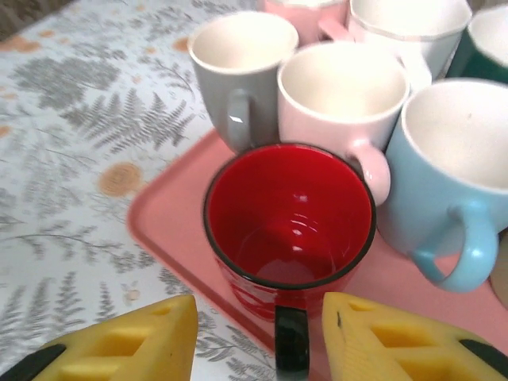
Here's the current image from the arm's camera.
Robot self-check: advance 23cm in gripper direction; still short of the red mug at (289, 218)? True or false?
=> false
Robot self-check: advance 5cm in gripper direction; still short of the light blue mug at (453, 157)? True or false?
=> true
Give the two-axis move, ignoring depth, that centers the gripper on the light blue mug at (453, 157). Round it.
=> right: 13cm, then up: 0cm
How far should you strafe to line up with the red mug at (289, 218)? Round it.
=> right: 2cm
